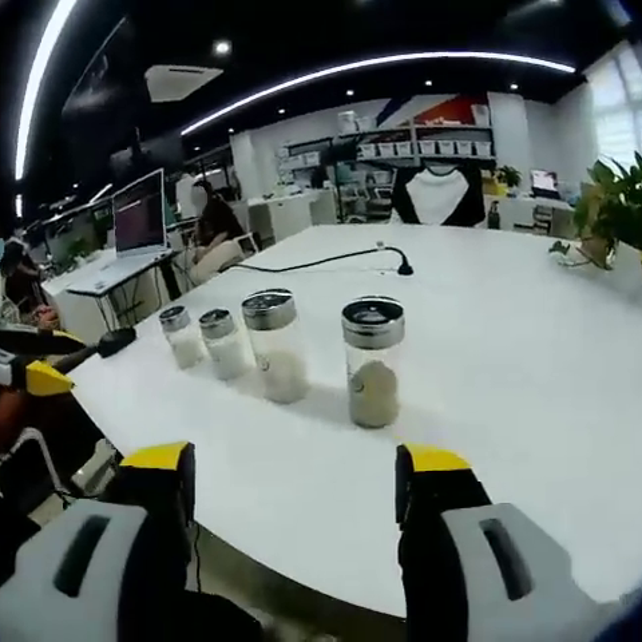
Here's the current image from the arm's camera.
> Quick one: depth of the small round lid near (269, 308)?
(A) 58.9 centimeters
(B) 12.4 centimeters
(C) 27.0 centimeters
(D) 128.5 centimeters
C
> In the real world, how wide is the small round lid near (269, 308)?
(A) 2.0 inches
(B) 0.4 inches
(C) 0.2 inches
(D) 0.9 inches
A
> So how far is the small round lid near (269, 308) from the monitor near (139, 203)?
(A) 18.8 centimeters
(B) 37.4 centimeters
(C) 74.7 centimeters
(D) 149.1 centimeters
C
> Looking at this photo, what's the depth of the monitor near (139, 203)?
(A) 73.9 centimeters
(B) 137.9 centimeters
A
